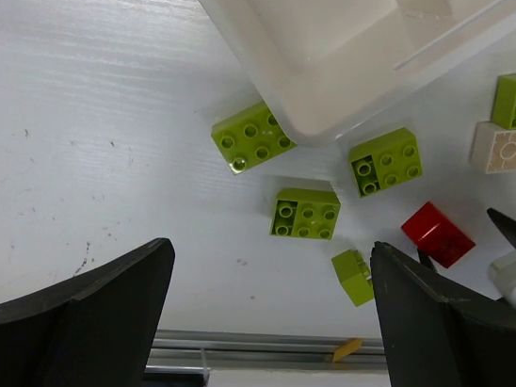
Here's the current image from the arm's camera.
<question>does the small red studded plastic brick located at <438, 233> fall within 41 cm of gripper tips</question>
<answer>Yes</answer>
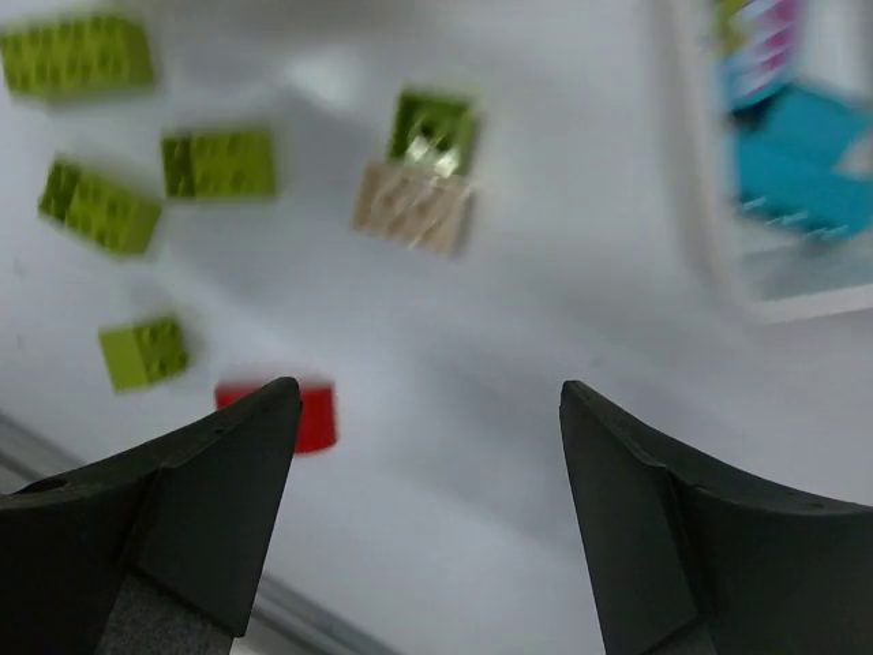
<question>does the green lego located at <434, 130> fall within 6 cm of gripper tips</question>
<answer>No</answer>
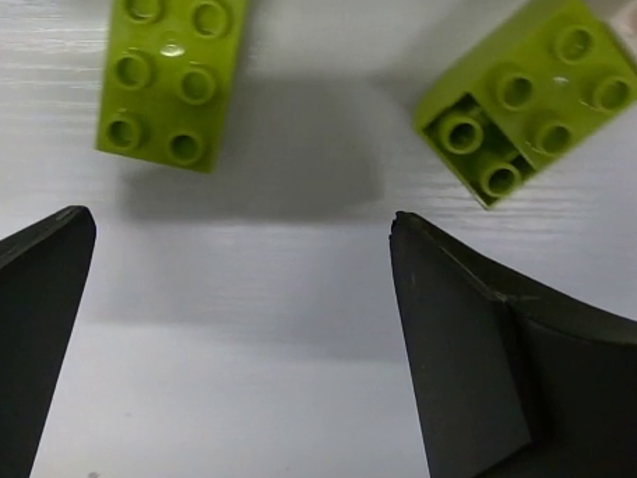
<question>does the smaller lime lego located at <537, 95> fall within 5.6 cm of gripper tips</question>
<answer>No</answer>
